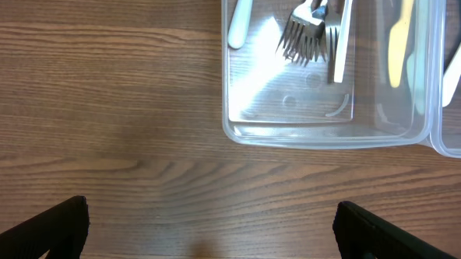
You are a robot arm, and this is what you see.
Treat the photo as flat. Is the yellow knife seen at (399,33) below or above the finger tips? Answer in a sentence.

The yellow knife seen at (399,33) appears above the finger tips in the photo.

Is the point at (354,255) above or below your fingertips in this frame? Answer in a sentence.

In the frame, the point at (354,255) is below the fingertips.

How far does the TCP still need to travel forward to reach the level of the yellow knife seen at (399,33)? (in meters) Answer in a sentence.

The forward offset of the yellow knife seen at (399,33) from the gripper's fingertips along the tool axis is 0.26 m.

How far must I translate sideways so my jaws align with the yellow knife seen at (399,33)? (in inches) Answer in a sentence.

The left/right displacement of the yellow knife seen at (399,33) relative to the tool tip is 9 in to the right.

